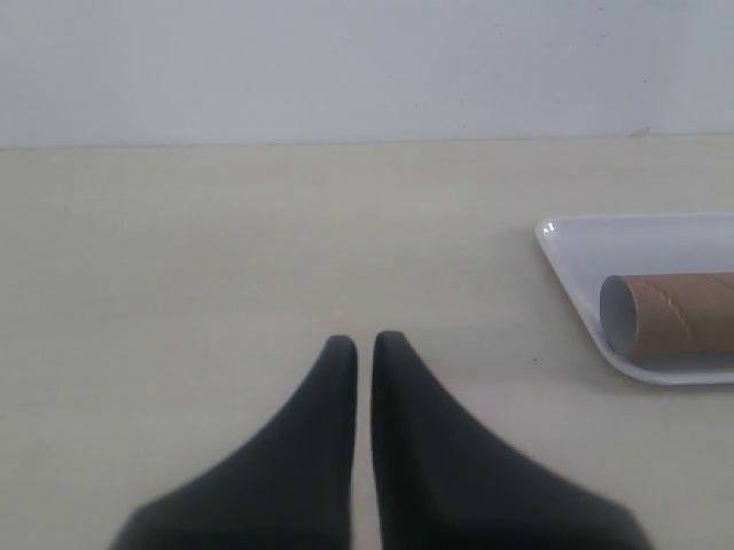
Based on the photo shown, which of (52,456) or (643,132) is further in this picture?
(643,132)

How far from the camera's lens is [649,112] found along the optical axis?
0.675 metres

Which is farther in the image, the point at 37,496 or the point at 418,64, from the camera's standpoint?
the point at 418,64

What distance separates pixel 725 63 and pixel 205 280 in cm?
61.7

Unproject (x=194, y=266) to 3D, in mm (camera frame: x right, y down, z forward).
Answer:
(-141, 14, 468)

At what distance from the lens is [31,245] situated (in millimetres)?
496

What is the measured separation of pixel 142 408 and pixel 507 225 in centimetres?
33.8

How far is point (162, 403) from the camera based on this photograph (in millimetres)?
346

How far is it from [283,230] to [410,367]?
1.388ft

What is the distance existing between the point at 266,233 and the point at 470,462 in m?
0.454

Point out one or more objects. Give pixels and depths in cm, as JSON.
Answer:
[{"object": "tray", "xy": [585, 258], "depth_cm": 46.7}]

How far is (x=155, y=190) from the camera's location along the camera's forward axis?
0.583 metres

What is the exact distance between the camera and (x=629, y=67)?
0.643 metres

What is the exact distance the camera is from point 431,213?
0.537 metres

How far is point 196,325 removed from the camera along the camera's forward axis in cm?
40.5

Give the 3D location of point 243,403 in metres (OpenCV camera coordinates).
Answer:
(-0.074, 0.094, 0.345)

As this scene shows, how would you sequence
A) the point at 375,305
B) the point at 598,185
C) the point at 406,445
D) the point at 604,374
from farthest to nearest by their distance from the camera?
the point at 598,185
the point at 375,305
the point at 604,374
the point at 406,445

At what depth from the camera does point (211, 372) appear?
367 mm
